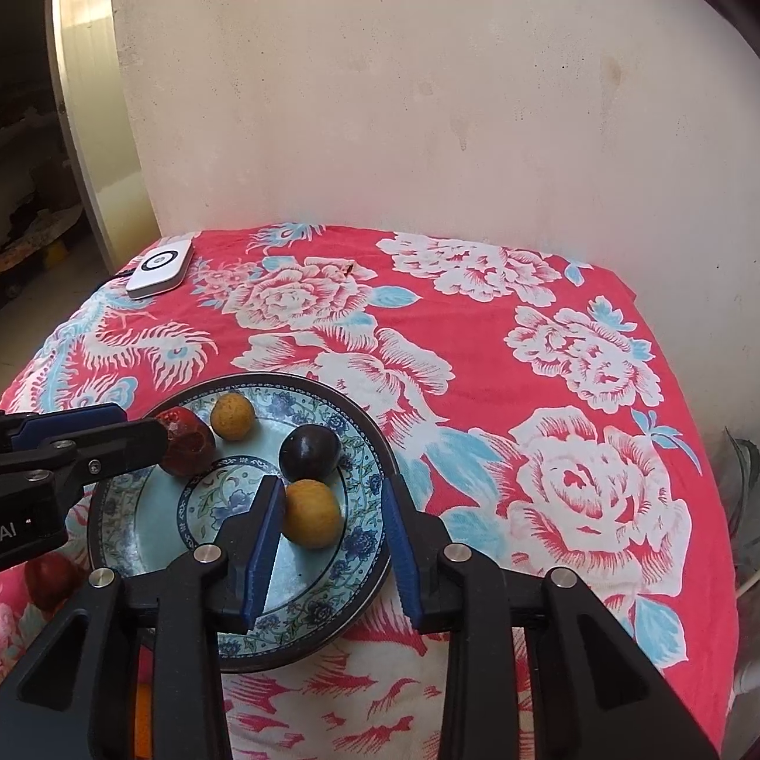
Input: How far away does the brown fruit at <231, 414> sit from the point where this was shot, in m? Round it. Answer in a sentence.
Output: The z-distance from the camera to the brown fruit at <231, 414> is 0.17 m.
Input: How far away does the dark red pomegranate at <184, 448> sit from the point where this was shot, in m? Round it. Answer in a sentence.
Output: The z-distance from the camera to the dark red pomegranate at <184, 448> is 0.15 m.
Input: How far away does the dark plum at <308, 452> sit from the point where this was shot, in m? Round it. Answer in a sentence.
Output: The z-distance from the camera to the dark plum at <308, 452> is 0.14 m.
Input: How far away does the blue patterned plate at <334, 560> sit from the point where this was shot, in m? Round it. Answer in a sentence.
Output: The z-distance from the camera to the blue patterned plate at <334, 560> is 0.13 m.
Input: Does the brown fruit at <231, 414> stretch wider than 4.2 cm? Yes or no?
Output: No.
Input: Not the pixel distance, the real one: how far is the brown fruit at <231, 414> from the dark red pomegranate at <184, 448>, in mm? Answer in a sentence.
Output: The real-world distance between the brown fruit at <231, 414> and the dark red pomegranate at <184, 448> is approximately 28 mm.
